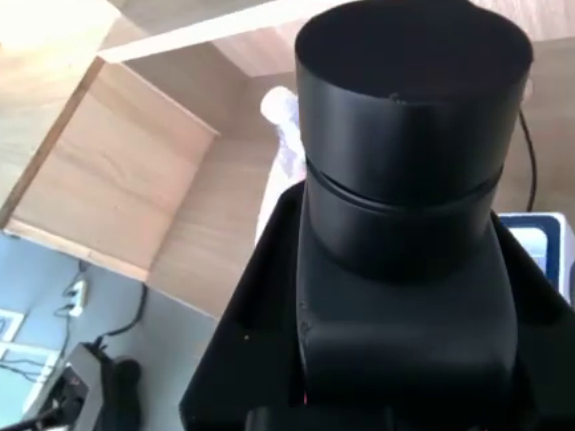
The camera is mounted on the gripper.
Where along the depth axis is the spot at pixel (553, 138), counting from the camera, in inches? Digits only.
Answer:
18.6
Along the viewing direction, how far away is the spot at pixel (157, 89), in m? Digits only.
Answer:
0.836
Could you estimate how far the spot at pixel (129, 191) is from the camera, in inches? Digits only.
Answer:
33.3
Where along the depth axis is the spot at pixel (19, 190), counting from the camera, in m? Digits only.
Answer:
0.734
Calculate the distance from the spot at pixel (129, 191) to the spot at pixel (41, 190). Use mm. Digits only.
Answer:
141
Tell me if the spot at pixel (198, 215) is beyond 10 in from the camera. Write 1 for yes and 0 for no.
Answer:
1
